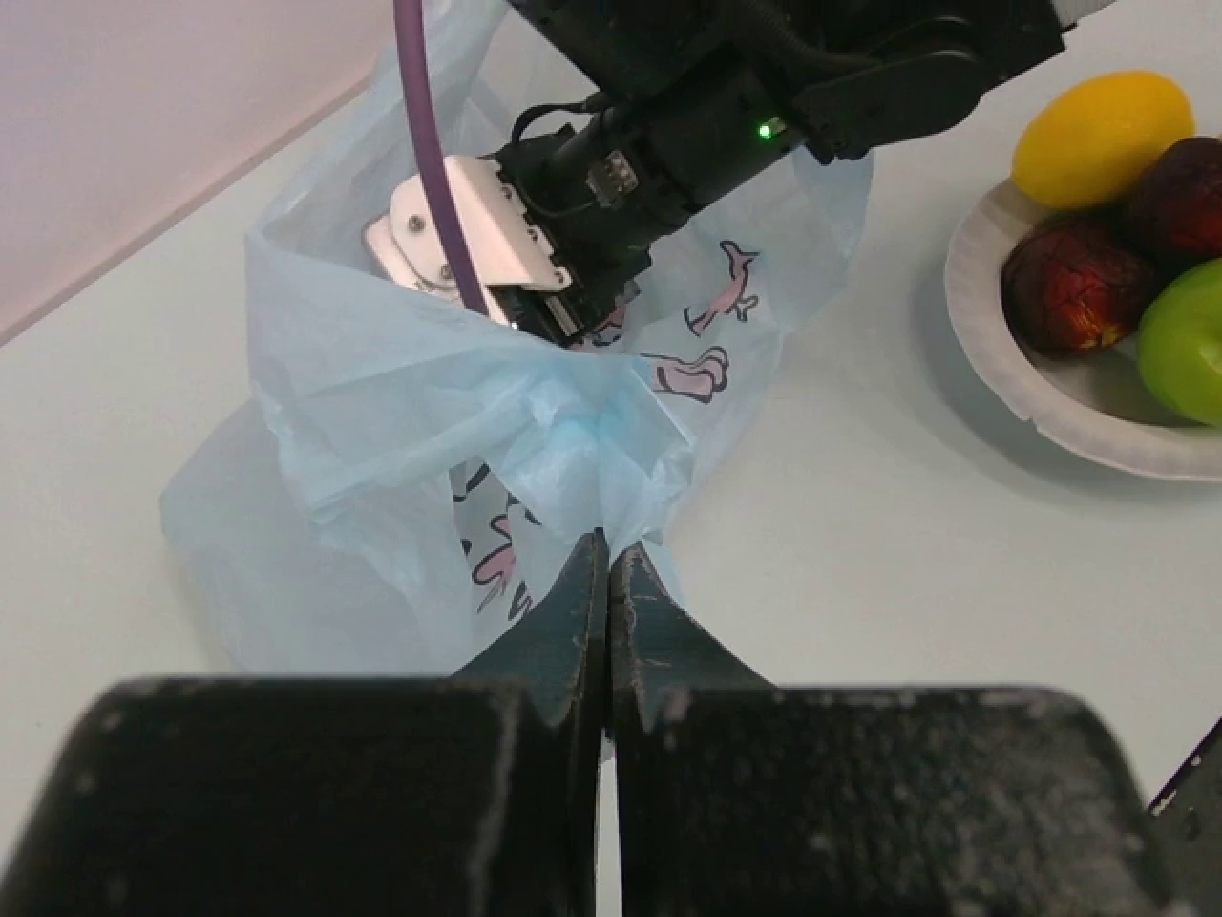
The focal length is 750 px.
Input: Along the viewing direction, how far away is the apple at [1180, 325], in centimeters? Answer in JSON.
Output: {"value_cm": 34.5}
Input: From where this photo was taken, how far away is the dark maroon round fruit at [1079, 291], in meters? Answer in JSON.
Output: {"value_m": 0.371}
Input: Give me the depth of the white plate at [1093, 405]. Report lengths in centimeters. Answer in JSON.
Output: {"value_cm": 39.1}
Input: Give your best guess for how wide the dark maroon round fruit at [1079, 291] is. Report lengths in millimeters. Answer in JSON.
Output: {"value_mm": 71}
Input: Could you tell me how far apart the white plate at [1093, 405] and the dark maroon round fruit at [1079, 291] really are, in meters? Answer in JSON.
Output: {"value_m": 0.062}
